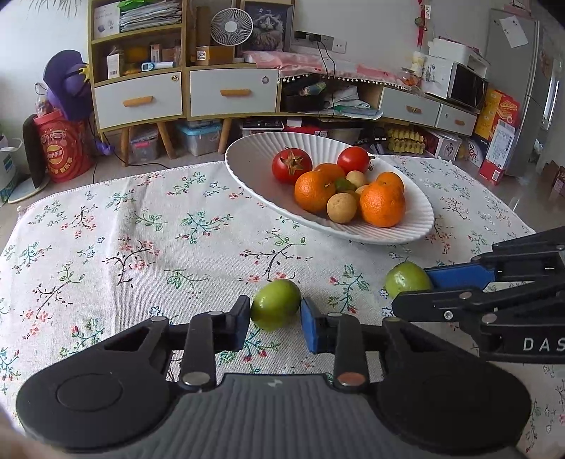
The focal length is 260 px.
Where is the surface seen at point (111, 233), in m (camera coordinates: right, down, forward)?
(-0.153, -0.008, 0.213)

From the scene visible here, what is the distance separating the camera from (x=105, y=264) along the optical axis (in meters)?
0.186

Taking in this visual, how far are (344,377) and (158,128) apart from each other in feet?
3.800

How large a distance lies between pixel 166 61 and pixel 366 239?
3.664 ft

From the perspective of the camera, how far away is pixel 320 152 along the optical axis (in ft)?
1.012

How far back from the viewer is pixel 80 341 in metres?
0.136

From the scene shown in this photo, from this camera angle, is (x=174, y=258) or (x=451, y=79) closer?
(x=174, y=258)

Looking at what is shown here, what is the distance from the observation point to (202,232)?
228 mm

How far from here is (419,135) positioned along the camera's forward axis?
1.325m

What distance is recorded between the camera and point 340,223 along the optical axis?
0.215m

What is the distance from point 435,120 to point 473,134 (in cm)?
56.8

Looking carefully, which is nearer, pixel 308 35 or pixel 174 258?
pixel 174 258

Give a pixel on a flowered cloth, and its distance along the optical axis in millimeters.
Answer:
[148, 248], 208 millimeters

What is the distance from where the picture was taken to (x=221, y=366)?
142 mm

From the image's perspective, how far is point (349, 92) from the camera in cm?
108.2

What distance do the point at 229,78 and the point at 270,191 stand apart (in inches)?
34.68

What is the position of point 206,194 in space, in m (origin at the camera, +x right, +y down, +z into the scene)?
(-0.073, -0.052, 0.275)

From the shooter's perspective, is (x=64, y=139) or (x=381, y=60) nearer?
(x=64, y=139)
